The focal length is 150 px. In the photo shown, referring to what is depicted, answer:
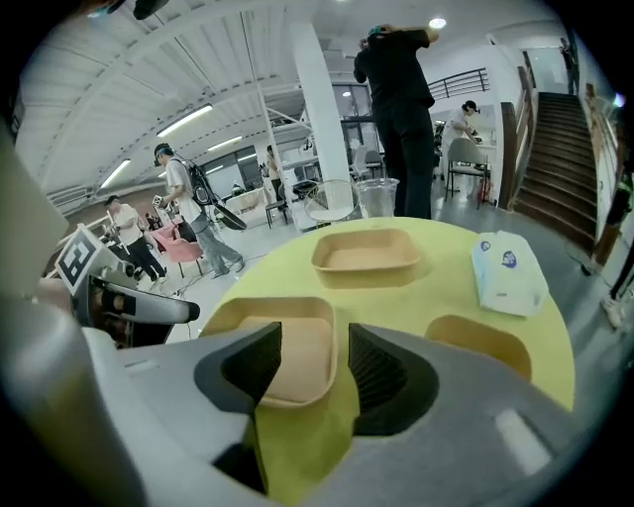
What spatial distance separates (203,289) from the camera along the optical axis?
1.57 metres

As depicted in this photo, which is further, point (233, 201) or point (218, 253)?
point (233, 201)

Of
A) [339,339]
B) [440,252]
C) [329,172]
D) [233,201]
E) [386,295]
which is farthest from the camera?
[233,201]

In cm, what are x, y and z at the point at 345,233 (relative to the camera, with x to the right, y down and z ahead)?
(6.1, -3.2, 28.8)

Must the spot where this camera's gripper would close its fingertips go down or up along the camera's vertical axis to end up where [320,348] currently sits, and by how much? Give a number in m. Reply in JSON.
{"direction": "down", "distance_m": 0.062}

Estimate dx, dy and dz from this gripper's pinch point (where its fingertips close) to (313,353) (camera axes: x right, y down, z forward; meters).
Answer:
(0.007, 0.066, 0.047)

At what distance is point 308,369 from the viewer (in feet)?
0.45

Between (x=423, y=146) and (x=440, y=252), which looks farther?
(x=423, y=146)

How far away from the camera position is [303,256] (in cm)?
33.2

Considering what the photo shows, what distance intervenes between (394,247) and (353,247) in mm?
81

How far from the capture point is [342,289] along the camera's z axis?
223 mm

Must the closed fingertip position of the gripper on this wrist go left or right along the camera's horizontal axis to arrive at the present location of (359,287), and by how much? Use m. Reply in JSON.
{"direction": "right", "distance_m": 0.074}

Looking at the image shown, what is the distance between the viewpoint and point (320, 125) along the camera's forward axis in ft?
4.18

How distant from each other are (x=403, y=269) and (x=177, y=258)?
8.593 ft

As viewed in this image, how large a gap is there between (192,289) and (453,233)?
2392mm

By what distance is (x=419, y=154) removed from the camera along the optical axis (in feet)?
2.14

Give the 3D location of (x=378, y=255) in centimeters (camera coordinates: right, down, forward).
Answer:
(12.1, 1.2, 26.7)

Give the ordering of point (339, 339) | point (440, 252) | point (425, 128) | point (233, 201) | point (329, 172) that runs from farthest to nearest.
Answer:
point (233, 201) > point (329, 172) > point (425, 128) > point (440, 252) > point (339, 339)

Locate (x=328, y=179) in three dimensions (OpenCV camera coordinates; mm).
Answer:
(162, -775, 1566)

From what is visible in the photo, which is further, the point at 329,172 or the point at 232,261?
the point at 232,261

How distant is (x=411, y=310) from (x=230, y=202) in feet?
11.22

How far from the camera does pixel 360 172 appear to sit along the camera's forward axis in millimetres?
2445

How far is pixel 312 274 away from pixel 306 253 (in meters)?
0.08

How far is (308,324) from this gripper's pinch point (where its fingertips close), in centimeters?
9.5

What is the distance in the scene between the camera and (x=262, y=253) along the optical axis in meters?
2.04

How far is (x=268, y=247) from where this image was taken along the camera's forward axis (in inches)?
85.02

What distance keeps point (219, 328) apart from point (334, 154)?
1.69 meters
